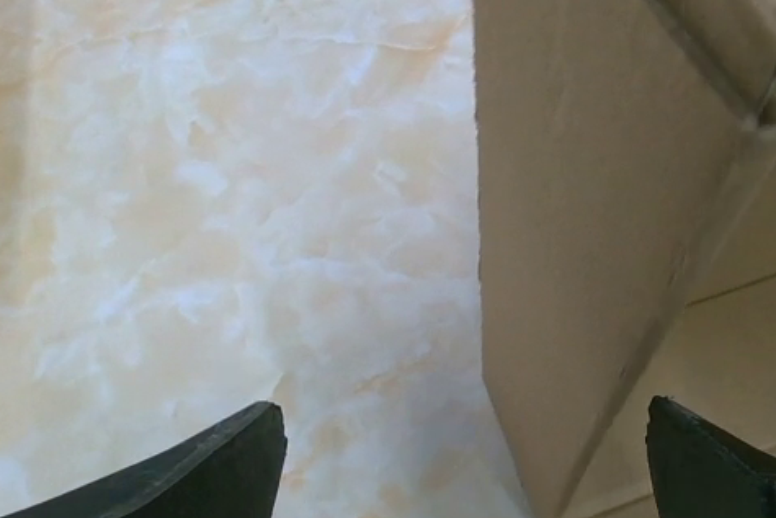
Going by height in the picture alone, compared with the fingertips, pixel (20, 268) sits higher.
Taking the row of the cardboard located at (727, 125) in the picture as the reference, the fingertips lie below it.
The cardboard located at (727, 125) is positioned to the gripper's right.
